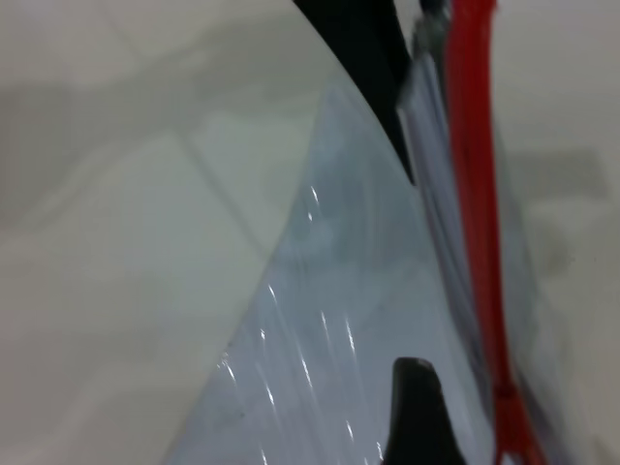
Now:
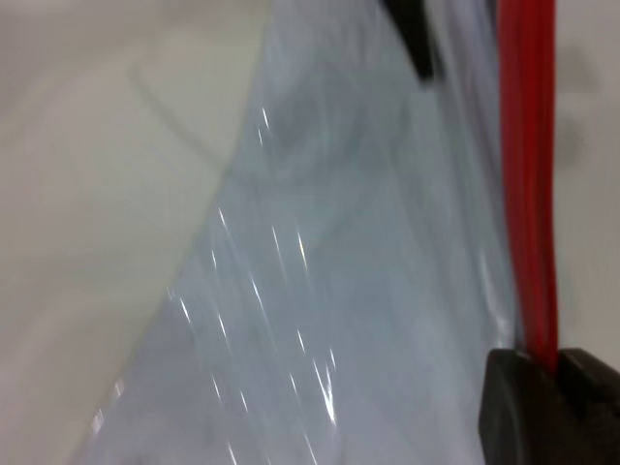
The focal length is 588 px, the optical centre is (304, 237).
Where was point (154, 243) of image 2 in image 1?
[194, 330]
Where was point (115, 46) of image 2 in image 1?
[168, 145]
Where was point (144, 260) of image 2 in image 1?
[184, 346]
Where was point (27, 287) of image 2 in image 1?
[71, 368]
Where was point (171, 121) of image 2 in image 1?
[216, 215]
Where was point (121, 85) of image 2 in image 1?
[171, 181]
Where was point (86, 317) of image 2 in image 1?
[126, 400]
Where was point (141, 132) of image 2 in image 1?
[188, 224]
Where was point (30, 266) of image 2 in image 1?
[75, 348]
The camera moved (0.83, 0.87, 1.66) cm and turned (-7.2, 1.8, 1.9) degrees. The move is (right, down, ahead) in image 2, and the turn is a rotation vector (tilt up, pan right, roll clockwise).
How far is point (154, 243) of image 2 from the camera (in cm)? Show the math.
Match in image 1: (194, 330)
Lens distortion: small
With the camera's turn undone = (194, 330) rotated by (7.2, -1.8, -1.9) degrees = (178, 260)
Shift in x = 178 - 154 = 24 px
Pixels from centre = 178 - 304 = -126 px
Depth = (focal length * move right - pixels from centre * move ahead) / shift = (588 * 0.83 - (-126) * 1.66) / 24 = (488.04 - (-209.16)) / 24 = 697.2 / 24 = 29.1 cm
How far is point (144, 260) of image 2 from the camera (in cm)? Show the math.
Match in image 1: (184, 346)
Lens distortion: small
With the camera's turn undone = (184, 346) rotated by (7.2, -1.8, -1.9) degrees = (169, 276)
Shift in x = 169 - 144 = 25 px
Pixels from centre = 169 - 304 = -135 px
Depth = (focal length * move right - pixels from centre * move ahead) / shift = (588 * 0.83 - (-135) * 1.66) / 25 = (488.04 - (-224.1)) / 25 = 712.14 / 25 = 28.5 cm
